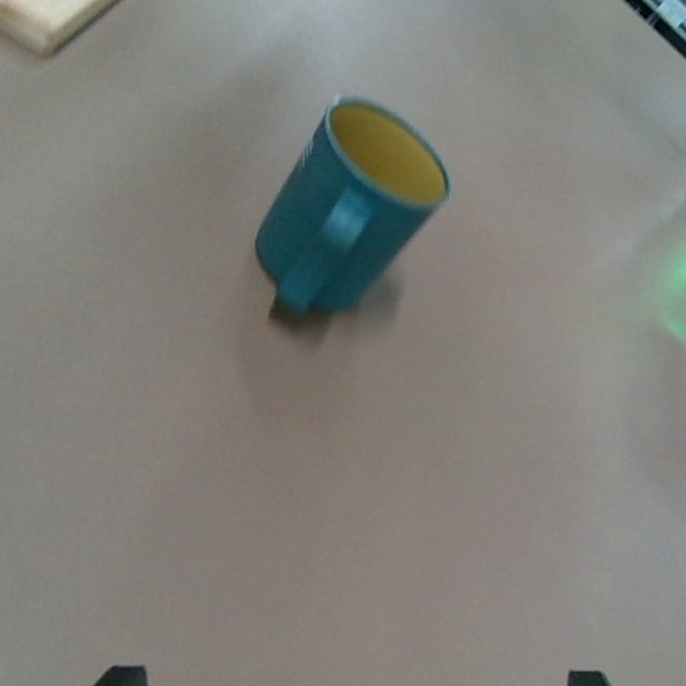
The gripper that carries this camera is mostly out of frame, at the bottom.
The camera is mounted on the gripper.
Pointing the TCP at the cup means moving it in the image up.
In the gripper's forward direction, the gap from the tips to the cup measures twenty-two centimetres.
